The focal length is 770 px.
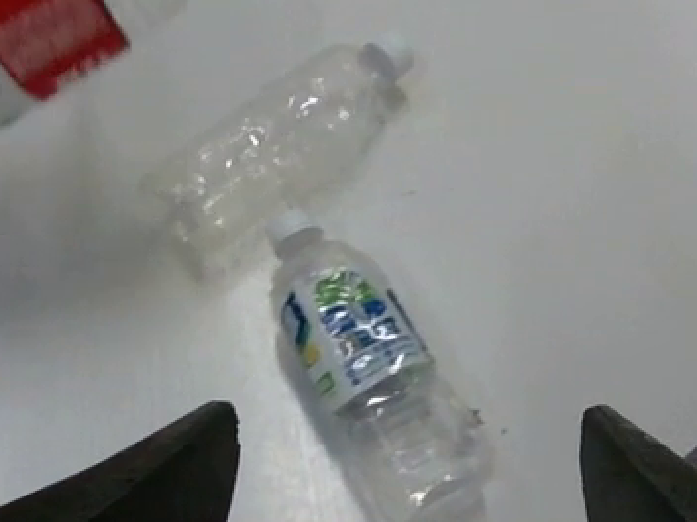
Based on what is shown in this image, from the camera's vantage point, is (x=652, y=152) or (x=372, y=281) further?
(x=652, y=152)

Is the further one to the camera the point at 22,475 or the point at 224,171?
the point at 224,171

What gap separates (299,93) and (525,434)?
286 millimetres

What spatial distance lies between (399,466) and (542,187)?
25.1 centimetres

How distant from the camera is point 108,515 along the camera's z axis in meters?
0.096

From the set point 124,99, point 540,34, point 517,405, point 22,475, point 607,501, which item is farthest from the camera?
point 540,34

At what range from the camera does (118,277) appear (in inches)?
19.55

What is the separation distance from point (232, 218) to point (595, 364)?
0.253 m

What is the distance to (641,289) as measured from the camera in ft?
1.676

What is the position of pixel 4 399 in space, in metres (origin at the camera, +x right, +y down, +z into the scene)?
(-0.194, 0.079, 0.455)

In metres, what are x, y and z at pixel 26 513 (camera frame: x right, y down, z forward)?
(-0.038, 0.030, 0.094)

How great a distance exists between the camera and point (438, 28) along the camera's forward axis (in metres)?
0.619

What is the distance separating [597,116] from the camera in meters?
0.585

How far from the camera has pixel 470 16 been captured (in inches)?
24.70

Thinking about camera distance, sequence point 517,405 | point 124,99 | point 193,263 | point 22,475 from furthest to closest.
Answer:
point 124,99 → point 193,263 → point 517,405 → point 22,475

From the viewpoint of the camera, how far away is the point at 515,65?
0.605m

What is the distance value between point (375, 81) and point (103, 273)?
0.236m

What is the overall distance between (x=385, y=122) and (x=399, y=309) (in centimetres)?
18.5

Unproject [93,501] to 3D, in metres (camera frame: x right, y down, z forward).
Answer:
(-0.031, 0.030, 0.097)

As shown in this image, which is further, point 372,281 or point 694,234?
point 694,234

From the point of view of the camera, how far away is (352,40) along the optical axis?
23.90 inches

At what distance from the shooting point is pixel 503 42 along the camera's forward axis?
0.616 m

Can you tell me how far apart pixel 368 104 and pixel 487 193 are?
0.109m
